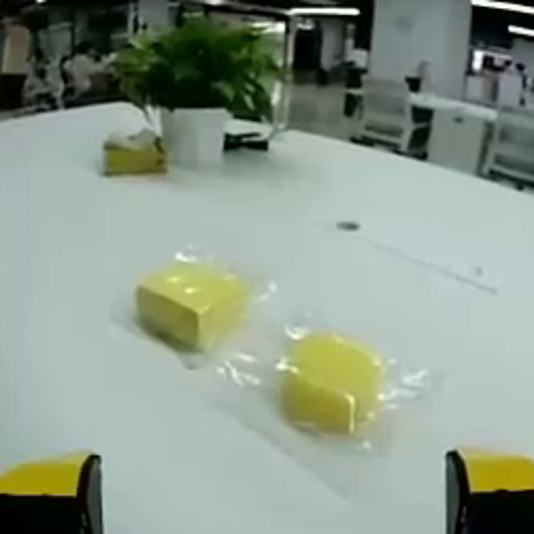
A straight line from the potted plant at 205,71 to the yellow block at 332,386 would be 72.8cm long.
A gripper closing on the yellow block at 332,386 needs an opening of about 7.1cm.
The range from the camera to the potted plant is 83.8cm.
